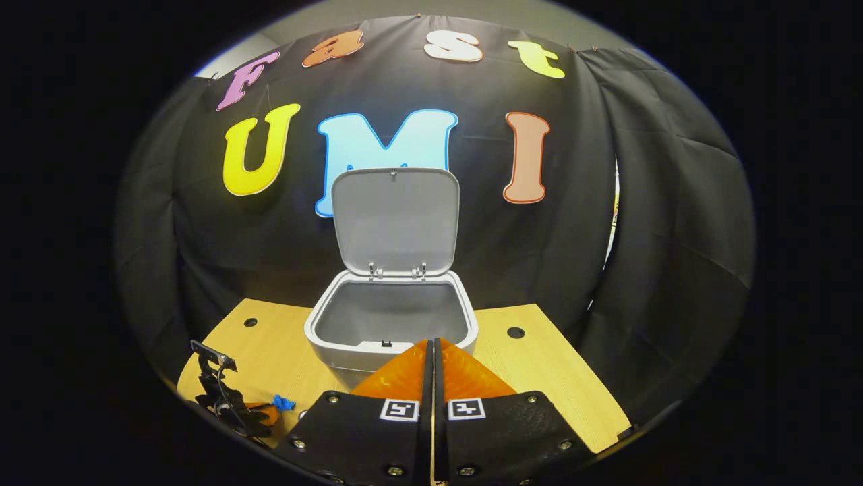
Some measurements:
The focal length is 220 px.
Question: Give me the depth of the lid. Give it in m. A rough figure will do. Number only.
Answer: 0.26

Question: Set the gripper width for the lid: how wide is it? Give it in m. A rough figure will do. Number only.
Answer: 0.16

